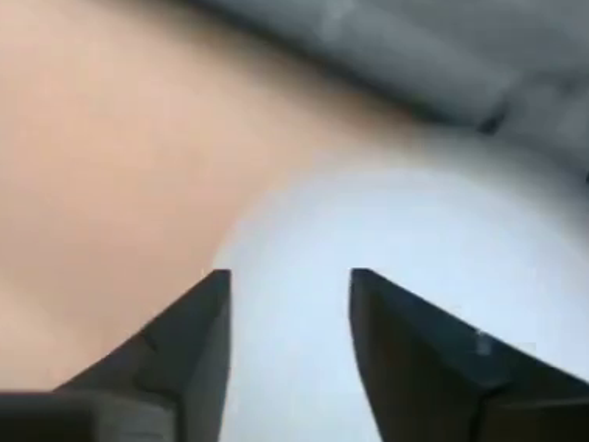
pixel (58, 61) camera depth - 23.0 cm
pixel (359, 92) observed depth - 24.5 cm
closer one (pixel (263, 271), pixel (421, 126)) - pixel (263, 271)
